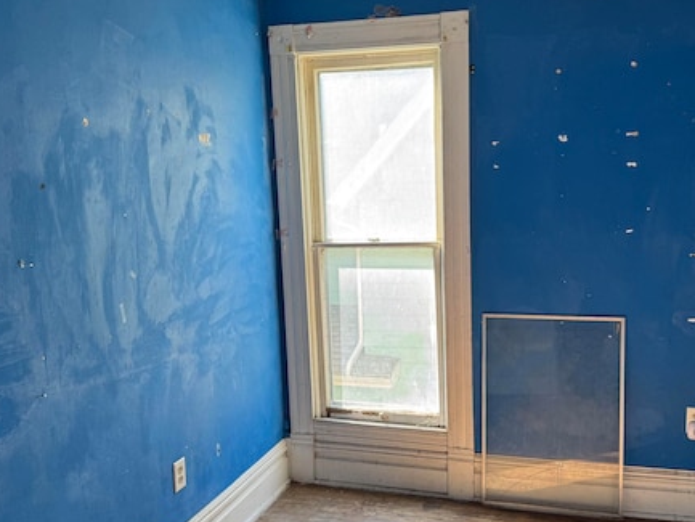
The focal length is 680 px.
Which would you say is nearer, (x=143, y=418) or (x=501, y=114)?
(x=143, y=418)

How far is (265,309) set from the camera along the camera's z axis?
3003 millimetres

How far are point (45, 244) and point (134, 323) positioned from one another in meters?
0.42

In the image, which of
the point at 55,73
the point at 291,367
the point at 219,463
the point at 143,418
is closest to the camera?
the point at 55,73

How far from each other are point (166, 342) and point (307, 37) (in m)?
1.44

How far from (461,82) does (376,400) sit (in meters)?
1.44

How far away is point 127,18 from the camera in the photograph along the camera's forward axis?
2132mm

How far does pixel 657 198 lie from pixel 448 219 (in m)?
0.82

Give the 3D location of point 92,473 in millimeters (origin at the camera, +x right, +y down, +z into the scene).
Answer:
(-735, 613, 1985)

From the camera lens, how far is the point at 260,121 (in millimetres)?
2959

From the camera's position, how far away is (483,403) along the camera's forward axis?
2865 mm

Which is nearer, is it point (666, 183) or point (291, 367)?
point (666, 183)

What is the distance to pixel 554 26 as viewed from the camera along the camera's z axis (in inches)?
103

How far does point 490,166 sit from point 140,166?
53.7 inches

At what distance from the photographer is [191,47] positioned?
8.08 ft

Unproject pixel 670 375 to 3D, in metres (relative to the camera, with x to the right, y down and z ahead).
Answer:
(1.29, 0.45, 2.62)

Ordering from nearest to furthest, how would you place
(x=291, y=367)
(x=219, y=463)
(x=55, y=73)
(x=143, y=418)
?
(x=55, y=73)
(x=143, y=418)
(x=219, y=463)
(x=291, y=367)

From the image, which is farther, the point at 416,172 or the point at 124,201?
the point at 416,172

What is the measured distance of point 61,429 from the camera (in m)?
1.87

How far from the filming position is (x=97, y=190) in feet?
6.55

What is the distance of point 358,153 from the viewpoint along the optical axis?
9.73 feet

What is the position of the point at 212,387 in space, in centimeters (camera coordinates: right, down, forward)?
(-51, 48, 258)

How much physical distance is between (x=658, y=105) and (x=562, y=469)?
59.7 inches
